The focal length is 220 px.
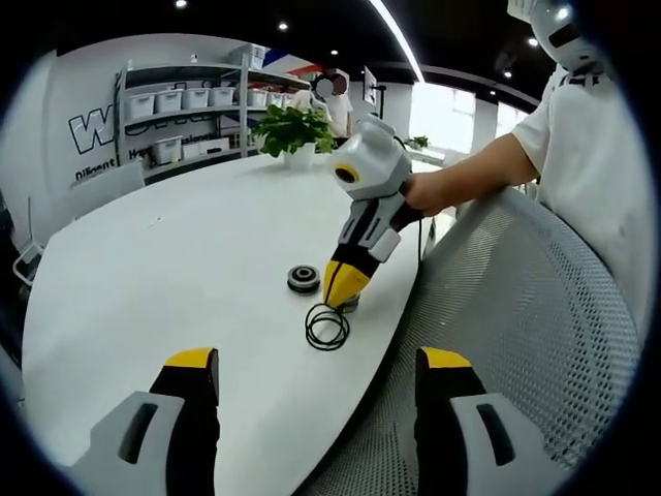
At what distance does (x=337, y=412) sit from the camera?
0.151m

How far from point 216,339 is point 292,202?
430 millimetres

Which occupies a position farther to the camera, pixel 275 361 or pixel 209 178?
pixel 209 178

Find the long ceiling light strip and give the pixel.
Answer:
(398,36)

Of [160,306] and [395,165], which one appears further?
[160,306]

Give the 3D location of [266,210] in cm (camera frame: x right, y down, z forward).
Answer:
(-14.4, -10.1, 50.8)

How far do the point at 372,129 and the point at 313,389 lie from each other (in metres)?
0.249

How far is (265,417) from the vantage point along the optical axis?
0.460 feet

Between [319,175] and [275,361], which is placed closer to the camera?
[275,361]

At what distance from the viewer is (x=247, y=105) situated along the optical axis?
7.307 feet

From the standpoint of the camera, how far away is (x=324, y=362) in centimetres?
19.6

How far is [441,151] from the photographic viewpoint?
4.487 meters

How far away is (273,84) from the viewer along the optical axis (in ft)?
8.946

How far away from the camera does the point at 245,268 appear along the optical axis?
314 millimetres

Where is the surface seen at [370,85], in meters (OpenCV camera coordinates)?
(0.436, -1.664, 1.683)

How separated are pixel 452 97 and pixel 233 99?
500.3 centimetres

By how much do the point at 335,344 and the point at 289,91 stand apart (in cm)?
409.8

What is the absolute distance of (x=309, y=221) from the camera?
46.2 cm
